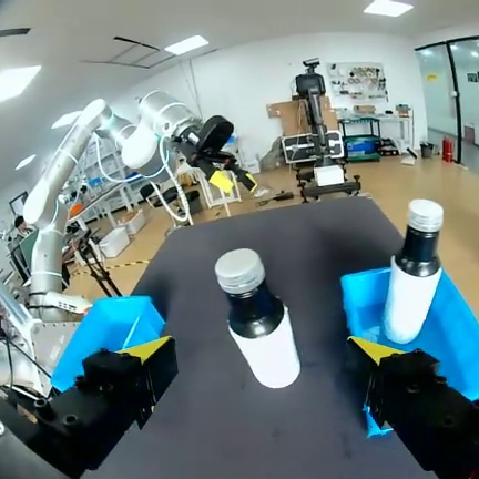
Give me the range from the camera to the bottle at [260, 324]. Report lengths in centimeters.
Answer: I'd estimate 21.5 centimeters.
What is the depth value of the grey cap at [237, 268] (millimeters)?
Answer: Depth: 191 millimeters.
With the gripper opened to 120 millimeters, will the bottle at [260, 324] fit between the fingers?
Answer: yes
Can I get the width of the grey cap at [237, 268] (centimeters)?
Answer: I'd say 3.9 centimeters.
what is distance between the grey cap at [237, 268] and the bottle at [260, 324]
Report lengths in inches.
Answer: Straight line: 2.4 inches.
